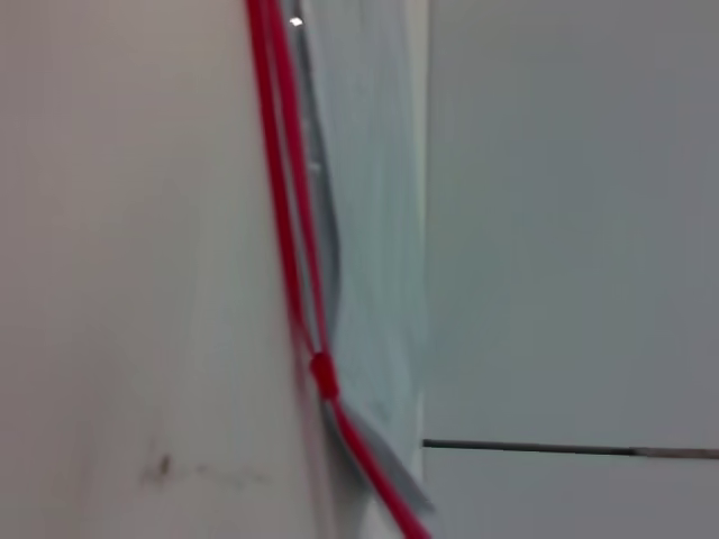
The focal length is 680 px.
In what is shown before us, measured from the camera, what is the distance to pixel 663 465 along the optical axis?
36.5 cm

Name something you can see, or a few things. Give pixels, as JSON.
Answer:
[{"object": "small red slider", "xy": [324, 374]}, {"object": "zipper", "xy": [282, 168]}]

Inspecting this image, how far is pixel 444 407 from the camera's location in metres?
0.394
